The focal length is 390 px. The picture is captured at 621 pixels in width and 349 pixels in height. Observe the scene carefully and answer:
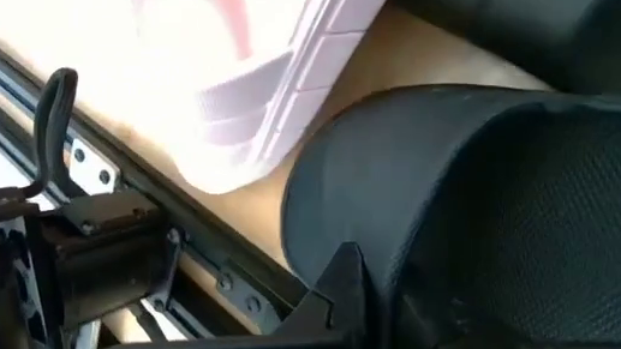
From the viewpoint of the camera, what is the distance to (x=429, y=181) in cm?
8.3

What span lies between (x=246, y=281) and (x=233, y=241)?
26 millimetres

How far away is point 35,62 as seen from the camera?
1.067 ft

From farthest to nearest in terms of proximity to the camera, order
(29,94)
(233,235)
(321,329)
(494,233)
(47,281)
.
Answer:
(29,94) → (233,235) → (47,281) → (494,233) → (321,329)

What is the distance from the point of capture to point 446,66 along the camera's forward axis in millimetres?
151

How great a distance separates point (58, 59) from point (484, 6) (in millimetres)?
308

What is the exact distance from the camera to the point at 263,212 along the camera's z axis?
0.668 ft

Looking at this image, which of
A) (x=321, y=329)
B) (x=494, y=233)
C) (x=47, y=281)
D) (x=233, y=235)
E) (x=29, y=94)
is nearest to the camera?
(x=321, y=329)

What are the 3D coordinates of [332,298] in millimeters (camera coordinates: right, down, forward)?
(4, 23, 71)

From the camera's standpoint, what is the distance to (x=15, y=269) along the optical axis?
0.493ft

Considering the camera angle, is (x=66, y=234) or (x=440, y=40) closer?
(x=440, y=40)

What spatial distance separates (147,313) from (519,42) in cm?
25.6

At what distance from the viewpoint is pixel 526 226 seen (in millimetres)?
131

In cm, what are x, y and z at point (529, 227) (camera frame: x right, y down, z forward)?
(7.7, 1.9, 13.1)

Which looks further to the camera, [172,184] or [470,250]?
[172,184]

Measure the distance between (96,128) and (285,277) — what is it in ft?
0.586

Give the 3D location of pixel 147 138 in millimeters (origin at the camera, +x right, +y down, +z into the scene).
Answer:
(-105, -23, 258)

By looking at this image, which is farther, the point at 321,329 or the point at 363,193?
the point at 363,193

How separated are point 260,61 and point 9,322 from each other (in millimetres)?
131

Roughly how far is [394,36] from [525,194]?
8.2cm

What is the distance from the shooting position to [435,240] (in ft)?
0.442

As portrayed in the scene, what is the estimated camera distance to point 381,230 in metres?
0.093

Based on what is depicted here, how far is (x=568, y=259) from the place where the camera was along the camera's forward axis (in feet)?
0.412
